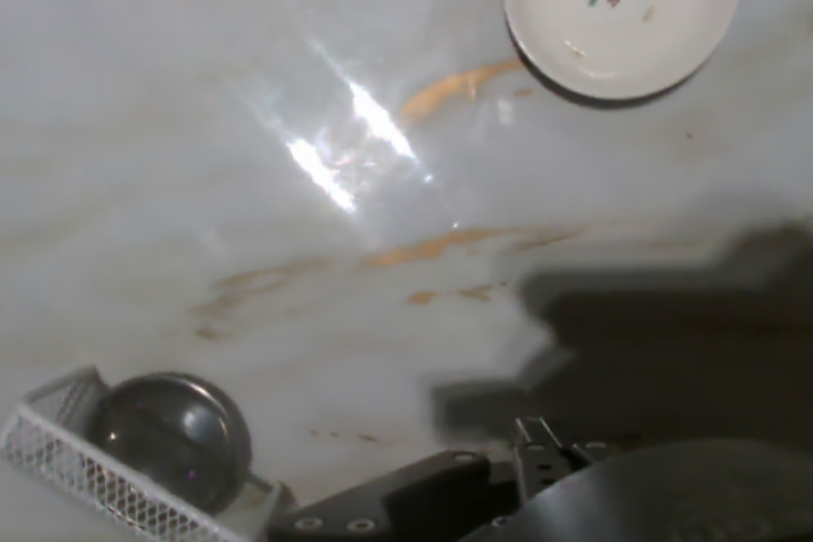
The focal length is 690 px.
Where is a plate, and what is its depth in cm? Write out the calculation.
Location: (618, 48)
Endpoints: (522, 49), (713, 49)
Apparent span = 713 - 522 = 191 px
Physical span ≈ 8.4 cm
Depth = focal length × physical span / apparent span = 690 × 8.4 / 191 = 30.3 cm
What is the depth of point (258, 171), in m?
0.332
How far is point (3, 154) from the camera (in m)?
0.334
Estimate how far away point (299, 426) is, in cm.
34.5
